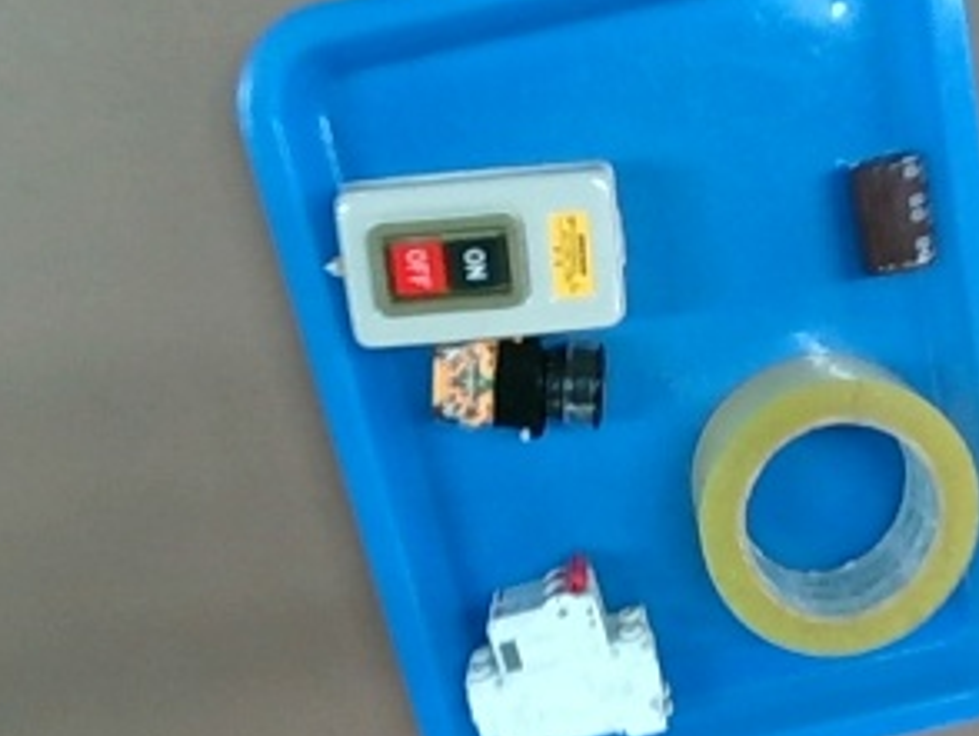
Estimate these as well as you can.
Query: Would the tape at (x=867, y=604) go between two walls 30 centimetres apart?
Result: yes
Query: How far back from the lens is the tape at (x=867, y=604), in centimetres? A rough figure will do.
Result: 52 centimetres
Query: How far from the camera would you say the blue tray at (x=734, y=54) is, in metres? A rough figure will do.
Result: 0.49 metres
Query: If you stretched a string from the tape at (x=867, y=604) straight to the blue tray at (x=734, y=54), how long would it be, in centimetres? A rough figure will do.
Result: 22 centimetres
